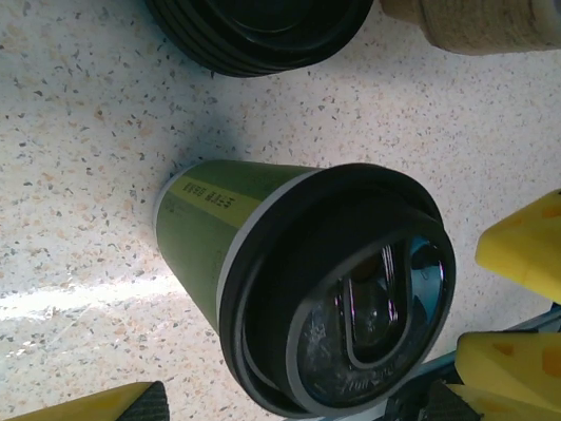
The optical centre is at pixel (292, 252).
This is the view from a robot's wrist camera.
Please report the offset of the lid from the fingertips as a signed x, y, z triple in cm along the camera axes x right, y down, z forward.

(1.2, -1.9, 2.4)

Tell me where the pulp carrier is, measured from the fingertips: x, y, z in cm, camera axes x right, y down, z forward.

(9.5, -13.7, 9.1)

